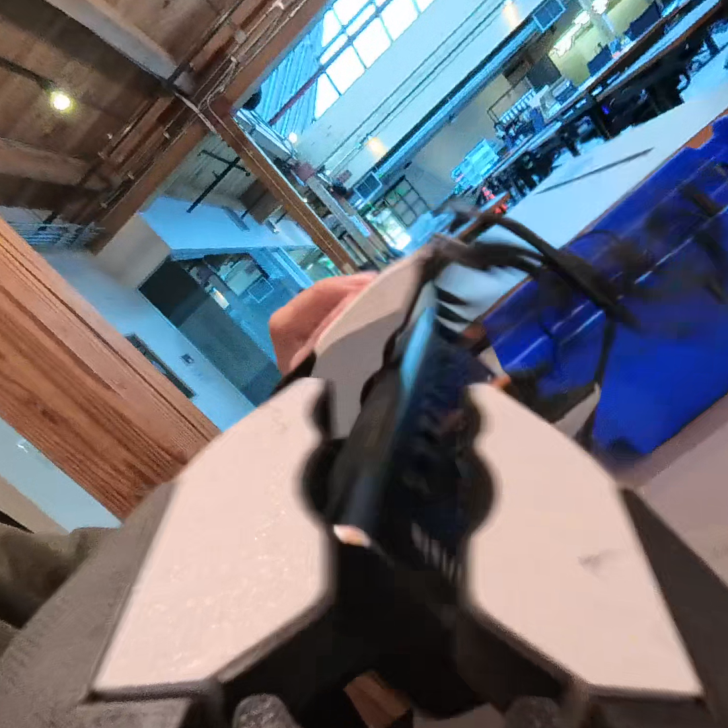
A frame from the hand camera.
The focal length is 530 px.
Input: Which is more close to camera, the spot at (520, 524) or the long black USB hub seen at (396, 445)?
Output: spot at (520, 524)
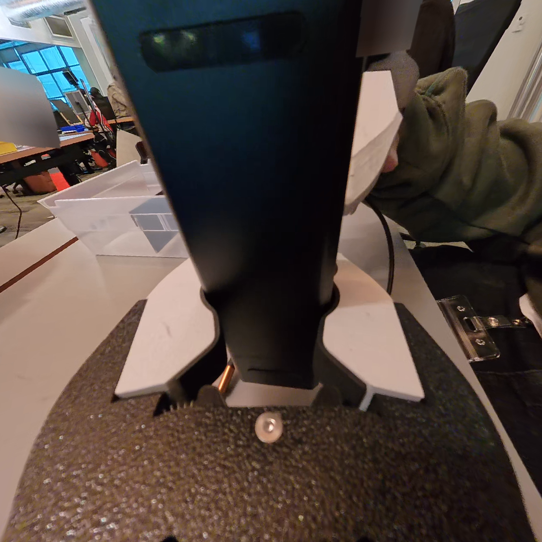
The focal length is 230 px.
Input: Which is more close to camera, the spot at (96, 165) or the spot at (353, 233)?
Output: spot at (353, 233)
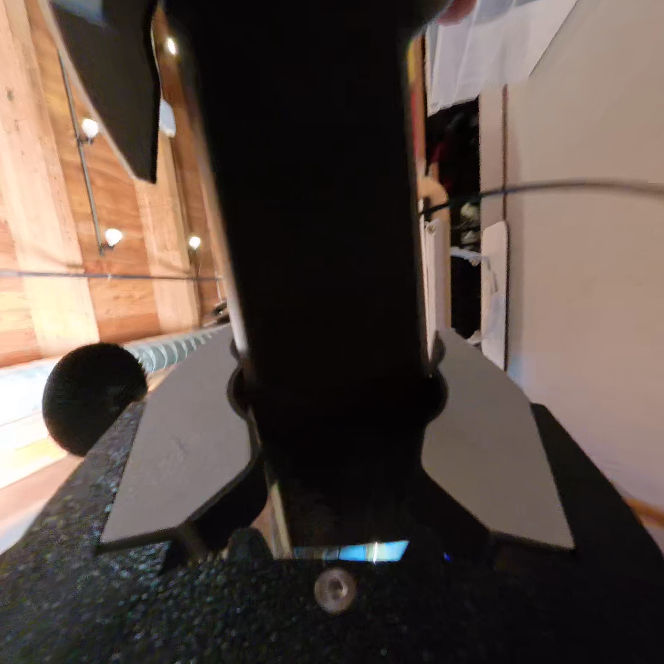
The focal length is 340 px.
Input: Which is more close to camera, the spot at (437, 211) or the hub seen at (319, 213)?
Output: hub seen at (319, 213)
